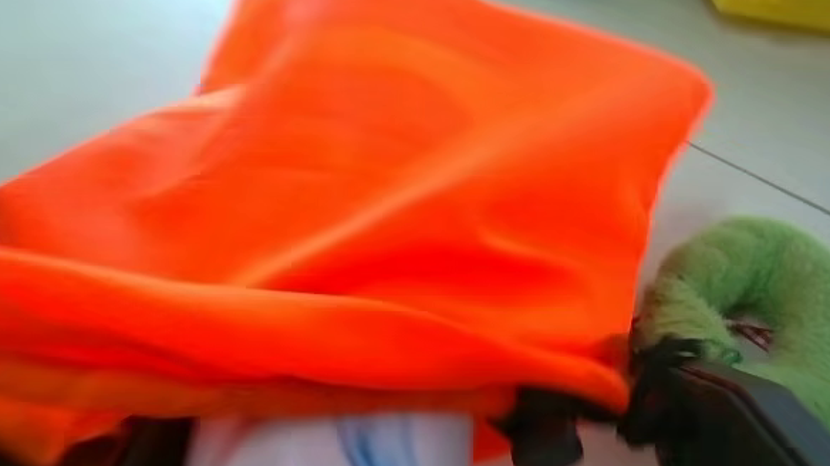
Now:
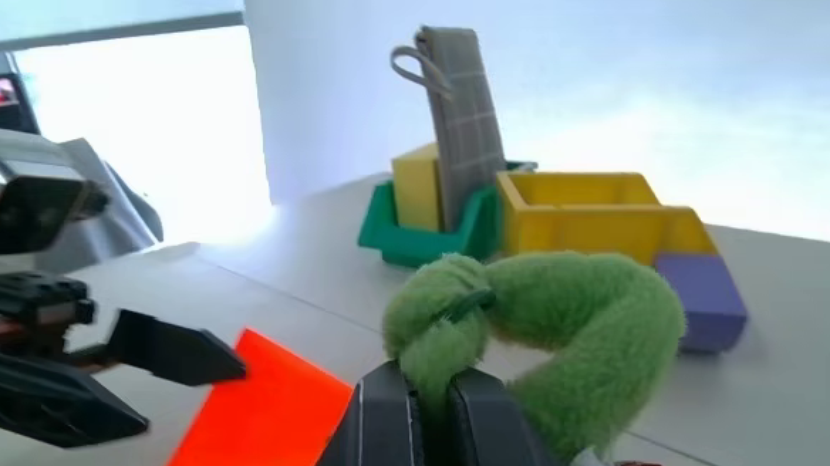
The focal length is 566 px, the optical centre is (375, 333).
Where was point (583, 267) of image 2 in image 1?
moved
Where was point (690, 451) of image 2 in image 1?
out of view
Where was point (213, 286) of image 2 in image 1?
out of view
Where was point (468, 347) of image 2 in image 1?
moved
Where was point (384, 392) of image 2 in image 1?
on the gripper
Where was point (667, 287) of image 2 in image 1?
moved
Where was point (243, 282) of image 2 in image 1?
out of view
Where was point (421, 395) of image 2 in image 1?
on the gripper
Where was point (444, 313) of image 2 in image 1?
moved
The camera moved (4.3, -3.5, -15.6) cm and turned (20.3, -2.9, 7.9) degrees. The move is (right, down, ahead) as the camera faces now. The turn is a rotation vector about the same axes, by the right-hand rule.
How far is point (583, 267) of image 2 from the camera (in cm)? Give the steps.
Match in image 1: it moved, so can't triangulate
Depth ≈ 9.7 cm
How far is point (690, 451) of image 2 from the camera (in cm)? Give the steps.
Match in image 1: out of view, so can't triangulate
Depth ≈ 29.6 cm
